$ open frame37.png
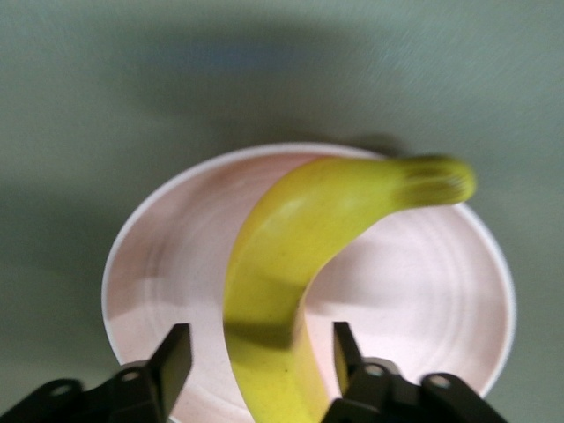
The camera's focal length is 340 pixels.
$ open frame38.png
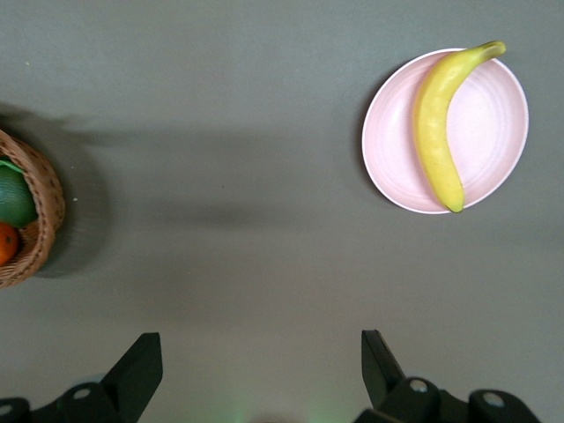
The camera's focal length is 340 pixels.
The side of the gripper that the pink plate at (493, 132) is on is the right.
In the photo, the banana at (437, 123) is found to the right of the gripper.
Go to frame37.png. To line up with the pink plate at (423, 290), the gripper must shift right.
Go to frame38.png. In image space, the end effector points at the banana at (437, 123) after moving up.
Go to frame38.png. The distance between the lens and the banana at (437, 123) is 38.7 cm.
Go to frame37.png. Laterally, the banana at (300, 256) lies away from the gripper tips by 1.6 cm right.
